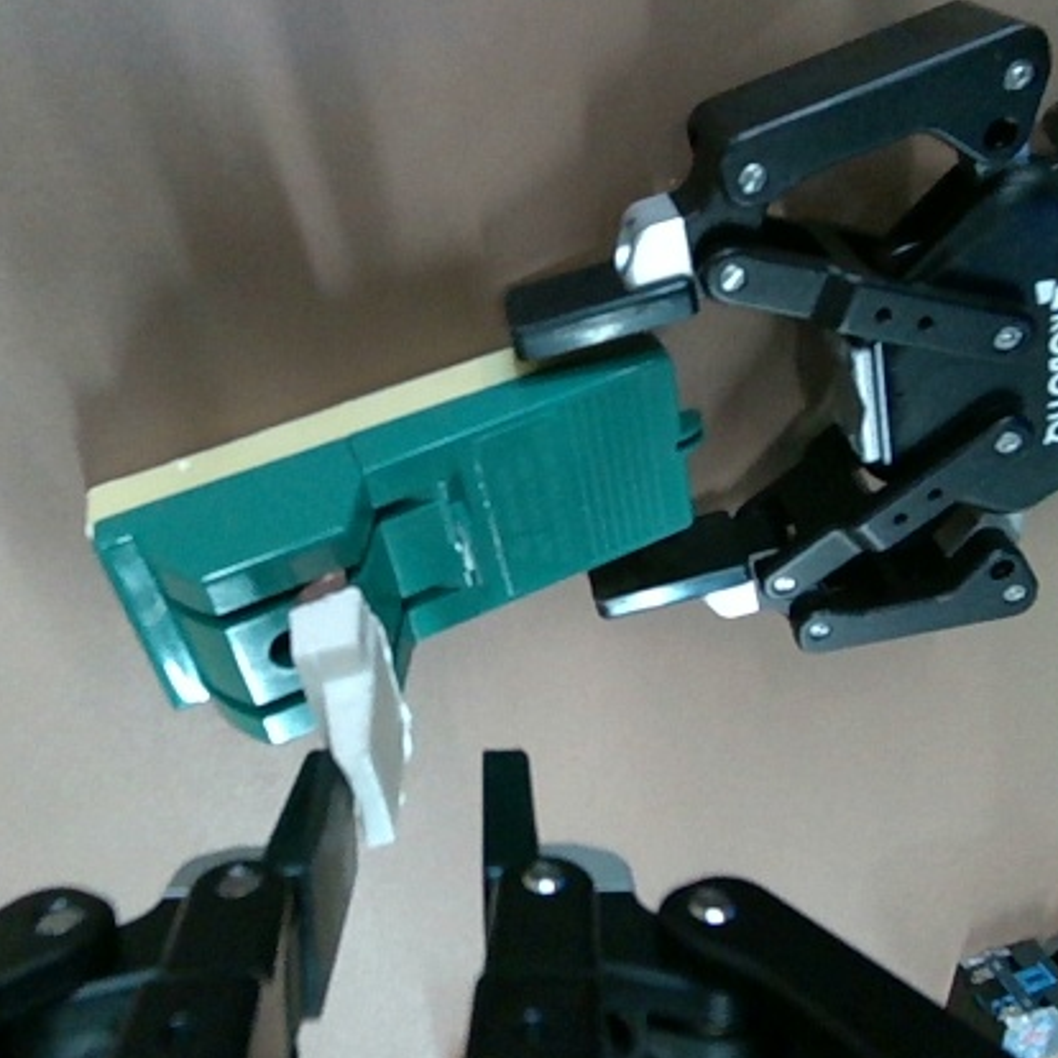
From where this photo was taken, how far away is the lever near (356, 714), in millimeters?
152 millimeters

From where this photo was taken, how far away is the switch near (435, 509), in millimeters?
194 millimeters

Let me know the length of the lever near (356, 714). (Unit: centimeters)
3.6 centimeters

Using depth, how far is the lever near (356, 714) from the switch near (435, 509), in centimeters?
5.2 centimeters

